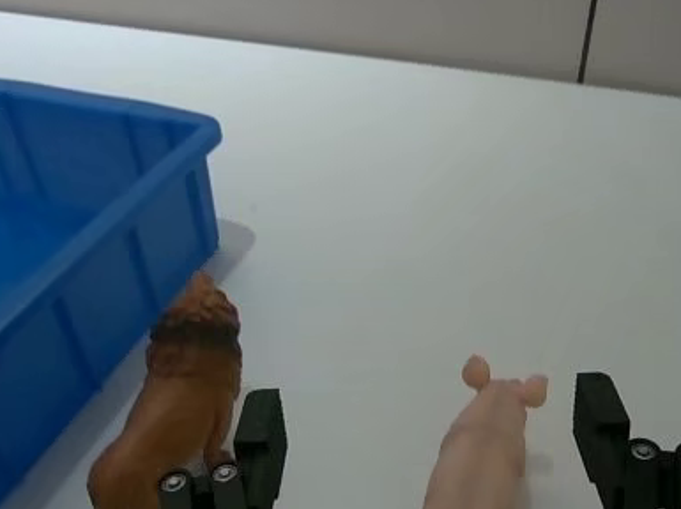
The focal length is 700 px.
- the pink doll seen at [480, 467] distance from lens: 22.4 cm.
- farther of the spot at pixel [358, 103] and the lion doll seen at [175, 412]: The spot at pixel [358, 103].
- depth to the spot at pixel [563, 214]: 39.1 cm.
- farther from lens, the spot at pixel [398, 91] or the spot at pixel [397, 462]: The spot at pixel [398, 91].
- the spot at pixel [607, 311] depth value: 32.9 cm.
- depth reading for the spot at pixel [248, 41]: 60.4 cm.
